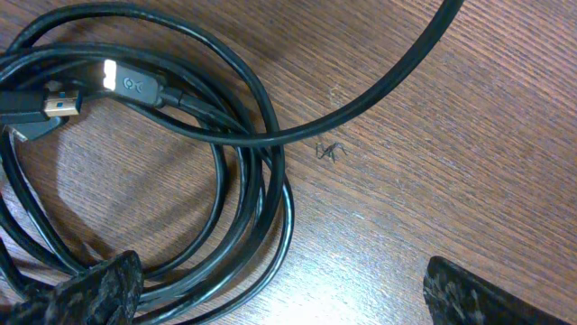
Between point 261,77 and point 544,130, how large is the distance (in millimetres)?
157

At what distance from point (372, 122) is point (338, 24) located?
52 mm

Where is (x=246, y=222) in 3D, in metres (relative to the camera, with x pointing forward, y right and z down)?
(0.145, -0.019, 0.030)

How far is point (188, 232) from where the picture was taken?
0.522 feet

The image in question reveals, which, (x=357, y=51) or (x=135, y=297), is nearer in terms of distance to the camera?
(x=135, y=297)

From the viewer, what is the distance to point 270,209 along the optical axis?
0.474ft

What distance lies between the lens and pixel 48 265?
0.16 m

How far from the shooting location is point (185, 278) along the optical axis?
0.15m

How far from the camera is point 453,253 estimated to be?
0.17 metres

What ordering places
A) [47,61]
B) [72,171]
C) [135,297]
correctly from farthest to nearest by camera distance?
1. [72,171]
2. [47,61]
3. [135,297]

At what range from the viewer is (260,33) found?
14.3 cm

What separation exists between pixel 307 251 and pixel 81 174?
0.13 m

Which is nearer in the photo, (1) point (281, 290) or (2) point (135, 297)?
(2) point (135, 297)

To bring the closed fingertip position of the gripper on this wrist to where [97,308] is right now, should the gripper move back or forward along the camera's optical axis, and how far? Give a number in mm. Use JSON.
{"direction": "back", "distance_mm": 21}

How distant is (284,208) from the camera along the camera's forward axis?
0.507 ft

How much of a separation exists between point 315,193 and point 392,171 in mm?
44

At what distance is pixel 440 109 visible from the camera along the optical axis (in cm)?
15.4

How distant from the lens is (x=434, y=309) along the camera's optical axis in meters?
0.09

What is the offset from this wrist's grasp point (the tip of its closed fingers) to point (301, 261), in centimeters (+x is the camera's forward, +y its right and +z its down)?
(7.1, 0.9, 2.1)

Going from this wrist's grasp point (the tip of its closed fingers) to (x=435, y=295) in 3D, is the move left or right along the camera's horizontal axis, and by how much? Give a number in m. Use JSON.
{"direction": "right", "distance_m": 0.046}

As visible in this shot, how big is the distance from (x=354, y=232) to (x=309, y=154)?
5.1cm

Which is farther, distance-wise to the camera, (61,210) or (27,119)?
(61,210)

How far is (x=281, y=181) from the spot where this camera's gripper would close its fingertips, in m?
0.05

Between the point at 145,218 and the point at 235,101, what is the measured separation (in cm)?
8.0

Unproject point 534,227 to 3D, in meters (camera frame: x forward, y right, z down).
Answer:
(0.168, 0.144, 0.038)

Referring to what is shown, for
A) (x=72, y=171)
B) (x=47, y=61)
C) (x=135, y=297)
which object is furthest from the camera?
(x=72, y=171)

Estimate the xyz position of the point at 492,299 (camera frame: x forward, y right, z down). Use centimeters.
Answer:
(6.5, 4.7, 3.1)
